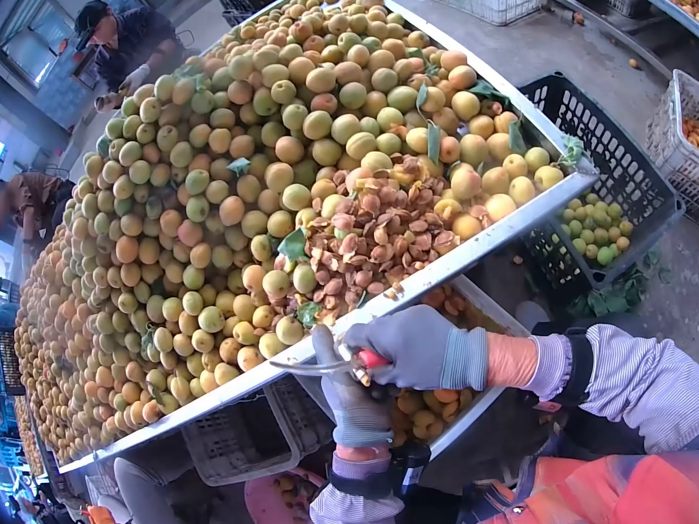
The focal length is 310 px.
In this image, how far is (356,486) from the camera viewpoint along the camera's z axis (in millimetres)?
262

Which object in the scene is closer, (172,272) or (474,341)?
(474,341)

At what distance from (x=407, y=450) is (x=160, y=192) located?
21.13 inches

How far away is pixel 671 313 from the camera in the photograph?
0.55 meters

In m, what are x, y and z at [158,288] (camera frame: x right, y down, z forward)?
(-0.354, 0.050, 0.497)

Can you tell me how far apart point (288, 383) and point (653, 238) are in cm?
85.3

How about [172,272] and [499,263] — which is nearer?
[172,272]

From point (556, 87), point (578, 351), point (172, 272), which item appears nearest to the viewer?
point (578, 351)

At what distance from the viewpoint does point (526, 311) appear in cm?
67.1

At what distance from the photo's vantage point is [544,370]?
22.0 centimetres

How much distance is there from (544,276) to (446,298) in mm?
322

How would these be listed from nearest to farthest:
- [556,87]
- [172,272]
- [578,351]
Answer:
1. [578,351]
2. [172,272]
3. [556,87]

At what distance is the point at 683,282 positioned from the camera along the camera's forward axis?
1.836 feet

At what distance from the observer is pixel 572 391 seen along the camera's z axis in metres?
0.21

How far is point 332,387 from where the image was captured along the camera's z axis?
291 mm

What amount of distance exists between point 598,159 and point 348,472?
0.89m

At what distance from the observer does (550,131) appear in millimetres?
341

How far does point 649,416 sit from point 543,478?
0.625ft

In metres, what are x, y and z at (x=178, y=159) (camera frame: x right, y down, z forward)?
(-0.282, -0.158, 0.431)

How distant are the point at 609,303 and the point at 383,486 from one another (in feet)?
2.52

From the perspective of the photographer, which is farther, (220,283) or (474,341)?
(220,283)

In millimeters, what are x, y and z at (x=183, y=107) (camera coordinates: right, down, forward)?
(-296, -253, 433)

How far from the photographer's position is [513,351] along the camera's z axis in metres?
0.24
